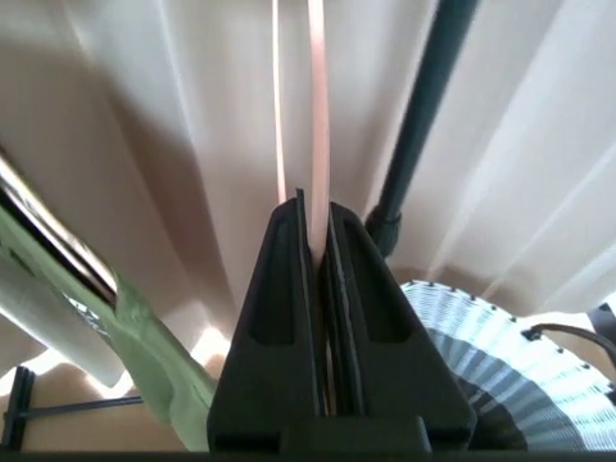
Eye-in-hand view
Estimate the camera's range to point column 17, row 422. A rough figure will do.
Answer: 38 inches.
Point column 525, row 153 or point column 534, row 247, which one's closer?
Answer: Point column 525, row 153.
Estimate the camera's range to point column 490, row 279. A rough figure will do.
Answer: 37 inches.
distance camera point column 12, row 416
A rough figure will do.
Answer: 38 inches.
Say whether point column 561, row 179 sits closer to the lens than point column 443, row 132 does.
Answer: No.
